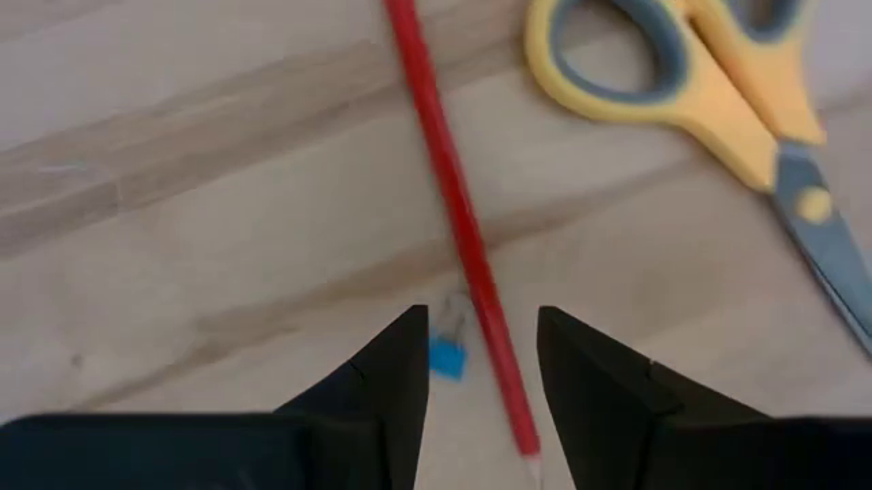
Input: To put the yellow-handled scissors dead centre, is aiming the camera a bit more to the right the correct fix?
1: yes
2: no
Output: 1
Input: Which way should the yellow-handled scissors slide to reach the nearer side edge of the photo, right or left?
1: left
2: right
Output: 2
